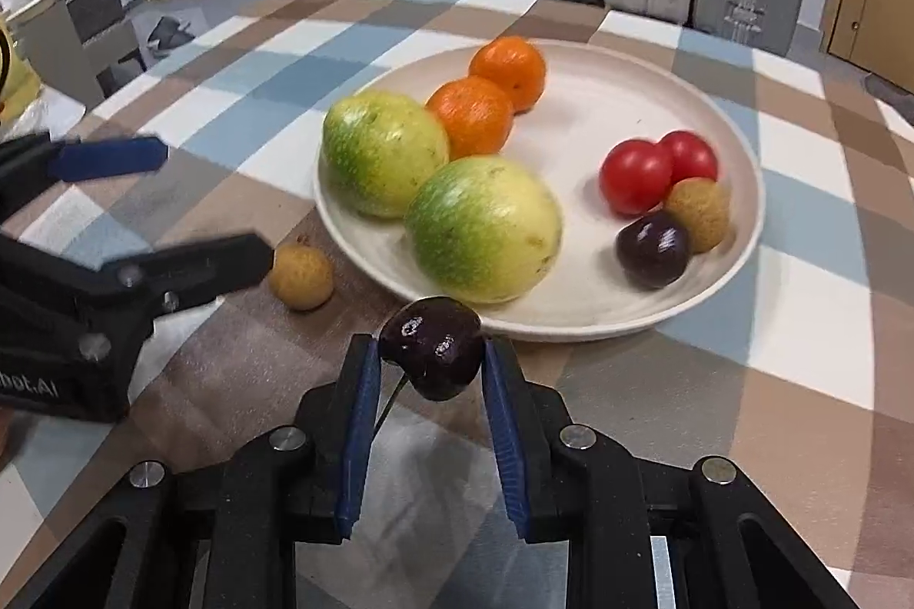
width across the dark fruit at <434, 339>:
2.5 centimetres
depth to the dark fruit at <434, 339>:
11.3 centimetres
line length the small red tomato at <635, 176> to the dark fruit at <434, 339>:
10.8 centimetres
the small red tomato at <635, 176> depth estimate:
16.9 centimetres
